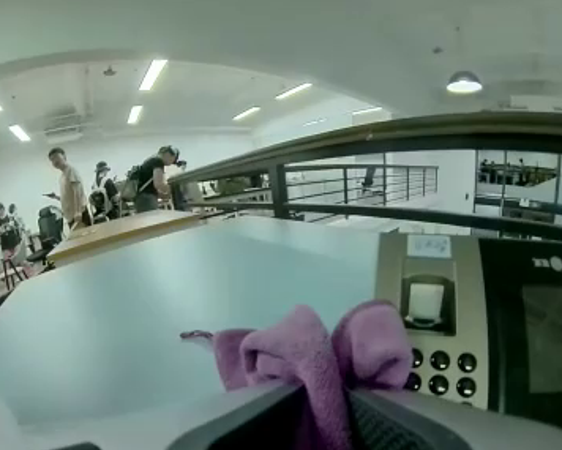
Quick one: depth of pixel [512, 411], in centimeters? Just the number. 5.7
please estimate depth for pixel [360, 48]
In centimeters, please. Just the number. 320.1
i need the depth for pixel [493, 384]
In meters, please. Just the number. 0.069
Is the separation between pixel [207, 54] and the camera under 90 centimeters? nope
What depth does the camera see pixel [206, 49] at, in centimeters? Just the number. 222.0
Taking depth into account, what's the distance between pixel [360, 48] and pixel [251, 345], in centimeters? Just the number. 435.9
